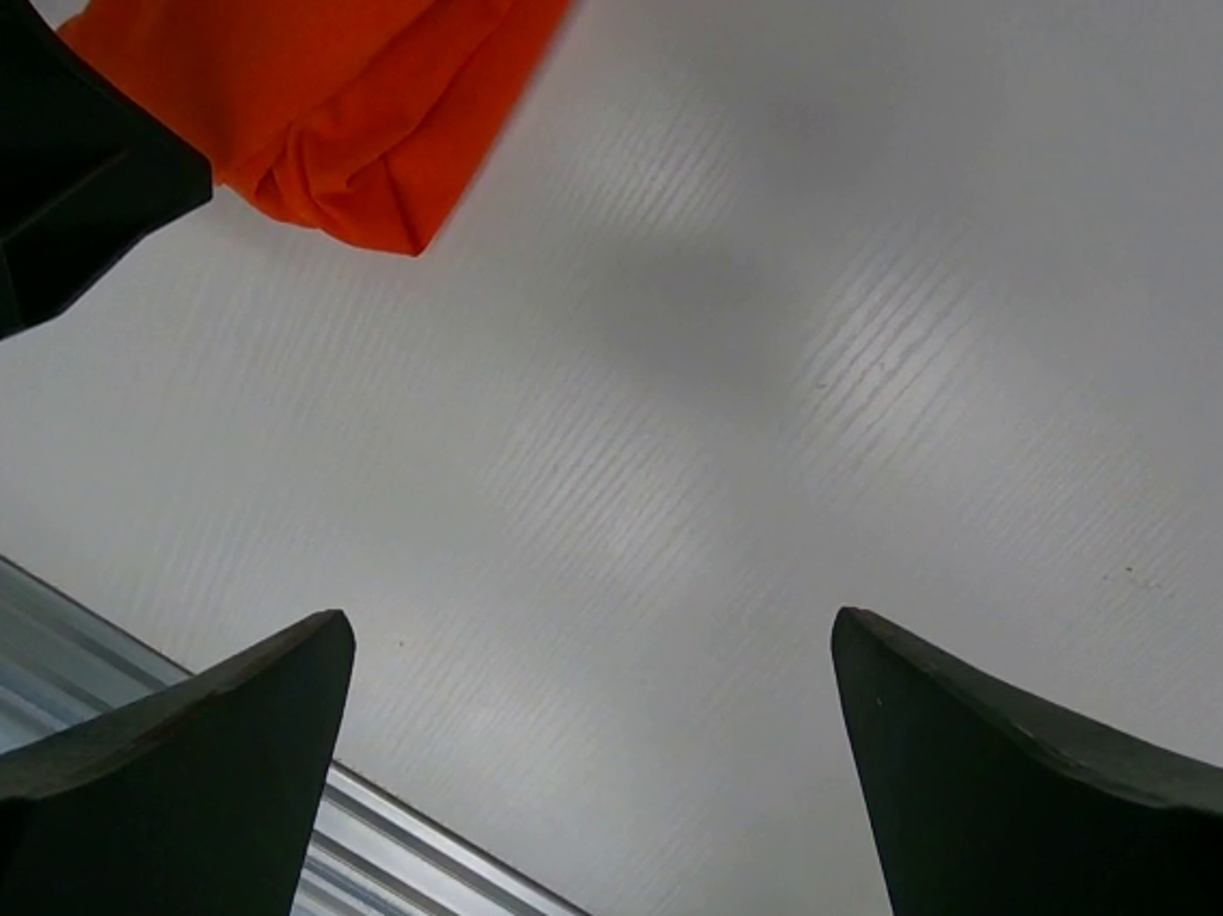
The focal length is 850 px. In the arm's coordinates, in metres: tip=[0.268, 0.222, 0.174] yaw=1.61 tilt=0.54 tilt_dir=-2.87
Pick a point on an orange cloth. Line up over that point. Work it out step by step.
Orange cloth: at (351, 115)
Spot straight below the gripper: (657, 417)
Gap right in the picture: about -0.089 m
Gap up in the picture: about 0.097 m
Picture right, in the arm's axes = (cos(yaw), sin(yaw)) = (cos(1.61), sin(1.61)) = (-0.039, 0.999)
Picture up, in the arm's axes = (-sin(yaw), cos(yaw)) = (-0.999, -0.039)
Move = gap right * picture right + gap up * picture up = -0.089 * (-0.039, 0.999) + 0.097 * (-0.999, -0.039) = (-0.093, -0.093) m
New position = tip + move = (0.268, 0.222) + (-0.093, -0.093) = (0.175, 0.129) m
Distance to move = sqrt((-0.093)^2 + (-0.093)^2) = 0.132 m
Lined up before moving (within 0.02 m)? 0.132 >= 0.02, so no
